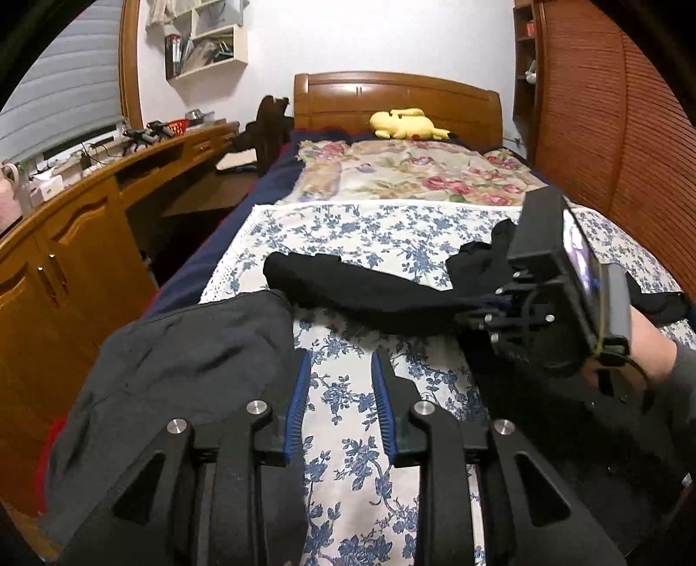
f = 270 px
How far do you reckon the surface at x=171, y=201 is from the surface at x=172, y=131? That's roughly 0.422 m.
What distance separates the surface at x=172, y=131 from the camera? Roughly 1.011 m from the viewpoint.
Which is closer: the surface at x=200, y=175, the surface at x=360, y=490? It looks like the surface at x=360, y=490 is nearer.
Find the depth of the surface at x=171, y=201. The camera is 1.033 m from the surface at x=171, y=201.
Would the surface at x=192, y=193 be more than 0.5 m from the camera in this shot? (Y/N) Y
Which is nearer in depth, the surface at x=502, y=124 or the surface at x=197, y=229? The surface at x=197, y=229 is the nearer one.
